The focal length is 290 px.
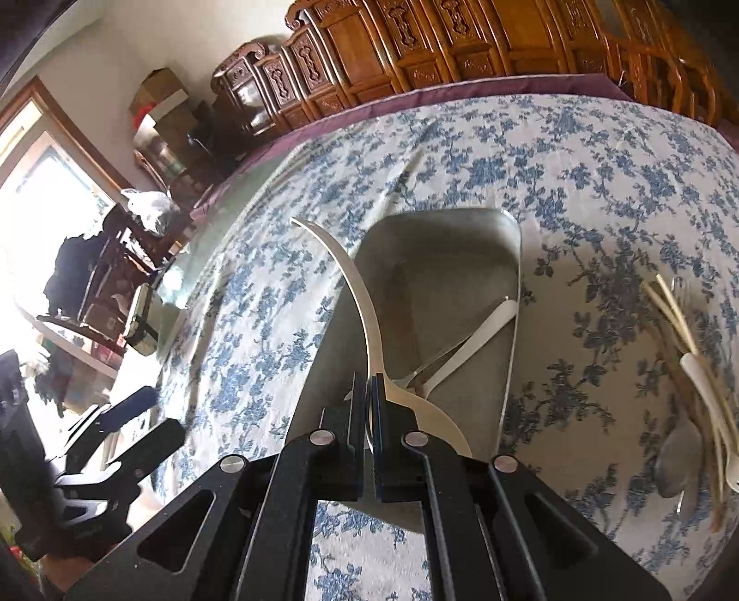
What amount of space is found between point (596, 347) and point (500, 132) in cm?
33.1

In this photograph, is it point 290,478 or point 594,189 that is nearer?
point 290,478

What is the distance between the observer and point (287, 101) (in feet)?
3.78

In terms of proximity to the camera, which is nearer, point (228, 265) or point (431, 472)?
point (431, 472)

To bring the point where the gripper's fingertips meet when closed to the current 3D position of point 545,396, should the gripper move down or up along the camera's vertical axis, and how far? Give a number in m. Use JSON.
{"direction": "down", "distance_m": 0.019}

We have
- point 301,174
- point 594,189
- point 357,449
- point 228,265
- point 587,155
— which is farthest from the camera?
point 301,174

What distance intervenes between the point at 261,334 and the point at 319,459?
10.29 inches

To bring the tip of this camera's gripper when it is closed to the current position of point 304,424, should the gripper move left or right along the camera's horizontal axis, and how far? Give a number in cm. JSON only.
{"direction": "left", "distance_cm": 4.2}

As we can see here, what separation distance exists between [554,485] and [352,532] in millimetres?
141

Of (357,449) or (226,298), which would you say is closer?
(357,449)

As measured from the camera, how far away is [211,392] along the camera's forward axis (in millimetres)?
300

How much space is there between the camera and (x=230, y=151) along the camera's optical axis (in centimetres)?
144.6

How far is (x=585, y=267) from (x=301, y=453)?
0.24m

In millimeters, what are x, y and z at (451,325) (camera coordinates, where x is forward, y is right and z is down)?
(212, 64, 10)

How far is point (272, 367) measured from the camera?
274 mm

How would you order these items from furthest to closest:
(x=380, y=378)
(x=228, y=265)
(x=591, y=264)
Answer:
(x=228, y=265)
(x=591, y=264)
(x=380, y=378)

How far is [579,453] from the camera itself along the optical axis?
125 mm

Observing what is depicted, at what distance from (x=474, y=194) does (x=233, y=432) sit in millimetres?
359

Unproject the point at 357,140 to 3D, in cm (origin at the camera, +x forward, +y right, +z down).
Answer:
(49.2, -2.1, -34.1)

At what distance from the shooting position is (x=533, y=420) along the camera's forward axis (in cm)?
15.1

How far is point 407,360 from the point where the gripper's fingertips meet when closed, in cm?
9.0

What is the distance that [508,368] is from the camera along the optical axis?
17.5 centimetres

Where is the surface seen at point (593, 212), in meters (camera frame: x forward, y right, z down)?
(0.197, 0.218, -0.096)

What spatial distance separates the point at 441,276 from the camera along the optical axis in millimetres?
238

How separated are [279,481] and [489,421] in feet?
0.49

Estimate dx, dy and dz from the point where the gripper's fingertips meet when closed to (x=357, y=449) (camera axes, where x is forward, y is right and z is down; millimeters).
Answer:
(-51, -4, 4)

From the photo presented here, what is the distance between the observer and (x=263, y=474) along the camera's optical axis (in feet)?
0.23
